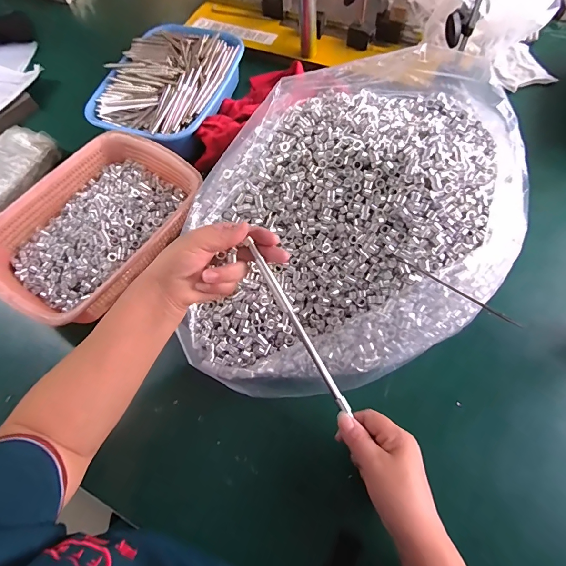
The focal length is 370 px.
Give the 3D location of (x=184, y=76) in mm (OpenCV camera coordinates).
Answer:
(-164, -343, 609)

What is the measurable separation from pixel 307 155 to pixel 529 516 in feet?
1.58

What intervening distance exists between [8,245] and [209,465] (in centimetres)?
41.7

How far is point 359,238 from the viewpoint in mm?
461

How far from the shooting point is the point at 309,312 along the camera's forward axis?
47.0cm

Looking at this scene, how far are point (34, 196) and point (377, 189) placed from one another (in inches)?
19.11

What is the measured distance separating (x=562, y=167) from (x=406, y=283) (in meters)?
0.43

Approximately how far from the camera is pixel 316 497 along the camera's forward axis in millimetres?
407

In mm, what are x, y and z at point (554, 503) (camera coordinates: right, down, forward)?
(290, 236, 391)

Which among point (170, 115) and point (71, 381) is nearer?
point (71, 381)

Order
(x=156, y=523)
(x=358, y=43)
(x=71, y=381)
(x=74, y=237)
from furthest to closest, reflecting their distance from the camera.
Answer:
(x=358, y=43), (x=74, y=237), (x=156, y=523), (x=71, y=381)

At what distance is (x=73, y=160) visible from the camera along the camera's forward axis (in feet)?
1.83

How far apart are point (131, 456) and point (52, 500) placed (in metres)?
0.10

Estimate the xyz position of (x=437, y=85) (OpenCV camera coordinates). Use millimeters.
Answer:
(233, -300, 555)

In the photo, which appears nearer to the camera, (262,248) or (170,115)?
(262,248)

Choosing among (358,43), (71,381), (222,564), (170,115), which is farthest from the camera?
(358,43)

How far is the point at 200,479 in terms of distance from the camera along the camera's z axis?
420 mm

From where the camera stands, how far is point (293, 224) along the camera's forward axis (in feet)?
1.59

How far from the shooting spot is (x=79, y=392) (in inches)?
14.32

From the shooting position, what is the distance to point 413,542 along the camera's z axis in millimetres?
318

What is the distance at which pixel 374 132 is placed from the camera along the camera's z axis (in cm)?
45.7

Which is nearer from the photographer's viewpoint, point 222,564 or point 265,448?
point 222,564

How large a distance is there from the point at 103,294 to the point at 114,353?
0.371 ft
